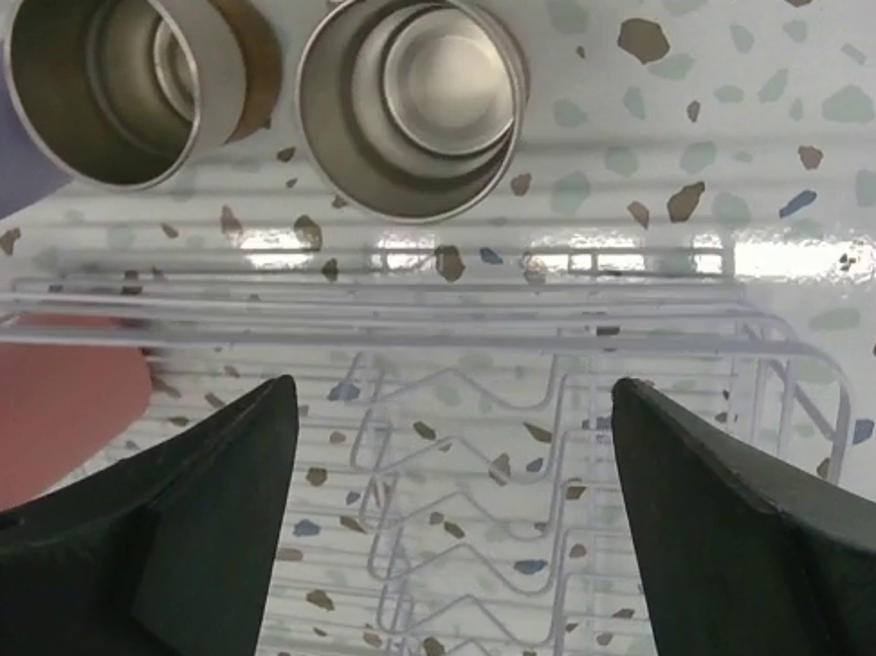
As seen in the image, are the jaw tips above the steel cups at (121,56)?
No.

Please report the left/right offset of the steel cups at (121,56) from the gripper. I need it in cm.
Roughly 14.4 centimeters left.

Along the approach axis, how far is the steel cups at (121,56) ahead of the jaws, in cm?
19.4 centimeters or so.

